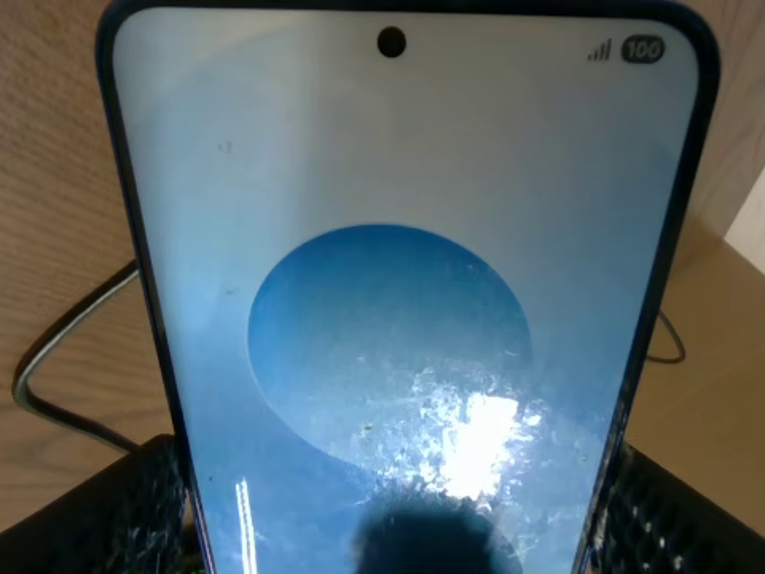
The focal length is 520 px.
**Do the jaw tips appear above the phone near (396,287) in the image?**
no

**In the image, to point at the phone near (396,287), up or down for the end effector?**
up

